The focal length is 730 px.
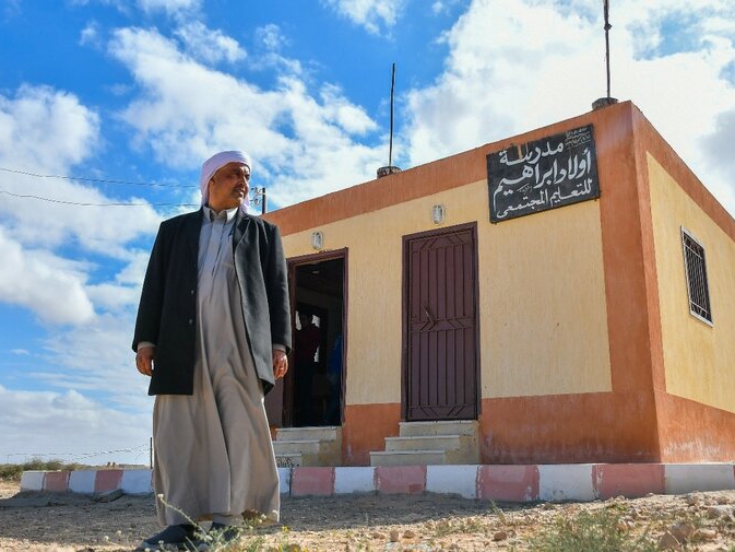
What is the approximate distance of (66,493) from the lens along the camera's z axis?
25.7ft

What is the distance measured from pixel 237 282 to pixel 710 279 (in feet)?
21.7

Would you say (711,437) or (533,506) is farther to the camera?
(711,437)

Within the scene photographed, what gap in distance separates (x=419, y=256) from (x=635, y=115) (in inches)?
99.9

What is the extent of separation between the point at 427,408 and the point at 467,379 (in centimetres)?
51

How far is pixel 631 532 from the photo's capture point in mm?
3063

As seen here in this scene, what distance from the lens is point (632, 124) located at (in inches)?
254

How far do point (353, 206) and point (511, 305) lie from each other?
7.91 feet

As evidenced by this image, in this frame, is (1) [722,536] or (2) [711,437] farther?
(2) [711,437]

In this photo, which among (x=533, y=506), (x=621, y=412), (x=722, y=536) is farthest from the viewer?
(x=621, y=412)

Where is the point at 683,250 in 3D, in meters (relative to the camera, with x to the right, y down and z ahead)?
(3.14, -0.25, 7.20)

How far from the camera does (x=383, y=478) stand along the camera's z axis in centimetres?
594

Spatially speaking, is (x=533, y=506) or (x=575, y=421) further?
(x=575, y=421)

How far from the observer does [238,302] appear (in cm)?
319

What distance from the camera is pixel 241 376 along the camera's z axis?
3.12m

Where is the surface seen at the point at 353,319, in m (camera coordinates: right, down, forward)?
(-0.16, 0.48, 8.07)

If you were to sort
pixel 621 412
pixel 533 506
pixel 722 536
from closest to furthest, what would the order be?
1. pixel 722 536
2. pixel 533 506
3. pixel 621 412

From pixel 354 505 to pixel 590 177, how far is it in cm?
354

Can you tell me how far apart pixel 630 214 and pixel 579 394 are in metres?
1.61

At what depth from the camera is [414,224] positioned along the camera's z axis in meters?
7.83

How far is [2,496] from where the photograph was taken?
27.5 feet

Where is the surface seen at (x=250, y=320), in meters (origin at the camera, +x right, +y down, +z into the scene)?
(-0.50, 0.19, 3.15)

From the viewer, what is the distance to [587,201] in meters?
6.60
